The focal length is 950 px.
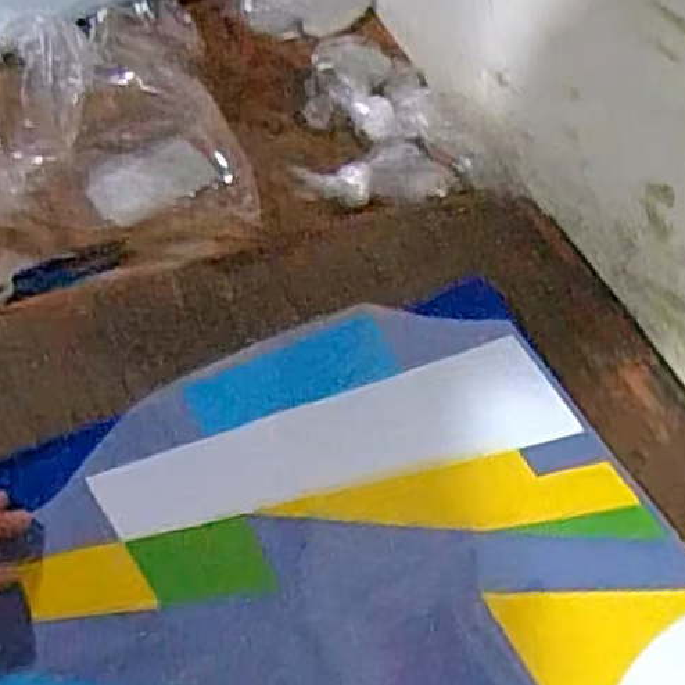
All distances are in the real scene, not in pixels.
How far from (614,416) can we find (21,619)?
1.416 feet

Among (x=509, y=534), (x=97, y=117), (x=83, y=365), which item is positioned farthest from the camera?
(x=97, y=117)

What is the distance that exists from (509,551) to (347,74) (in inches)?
18.69

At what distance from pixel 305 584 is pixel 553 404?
0.725 feet

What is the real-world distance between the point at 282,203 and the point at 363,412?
237 mm

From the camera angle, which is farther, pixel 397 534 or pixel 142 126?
pixel 142 126

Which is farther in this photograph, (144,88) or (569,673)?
(144,88)

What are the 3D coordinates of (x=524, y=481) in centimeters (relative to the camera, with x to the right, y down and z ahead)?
(12.5, 9.4, 66.1)

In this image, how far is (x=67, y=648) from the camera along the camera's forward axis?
1.873 feet

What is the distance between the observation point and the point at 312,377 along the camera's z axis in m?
0.689

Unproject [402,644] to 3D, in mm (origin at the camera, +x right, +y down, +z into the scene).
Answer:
(37, 178, 589)

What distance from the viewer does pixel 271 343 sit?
27.49 inches

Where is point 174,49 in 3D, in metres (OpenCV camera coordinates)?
(-0.154, -0.268, 0.852)

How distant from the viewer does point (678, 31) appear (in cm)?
61.9

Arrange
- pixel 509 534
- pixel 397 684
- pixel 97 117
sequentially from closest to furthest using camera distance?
pixel 397 684 → pixel 509 534 → pixel 97 117

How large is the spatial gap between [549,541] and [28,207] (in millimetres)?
490

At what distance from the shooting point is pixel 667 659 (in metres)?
0.713

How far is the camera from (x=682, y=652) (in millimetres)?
712

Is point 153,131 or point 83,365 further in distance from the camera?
point 153,131

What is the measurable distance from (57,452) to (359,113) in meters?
0.409

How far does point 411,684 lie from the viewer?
57.5 cm

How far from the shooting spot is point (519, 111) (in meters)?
0.820

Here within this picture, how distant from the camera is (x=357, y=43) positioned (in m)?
0.938
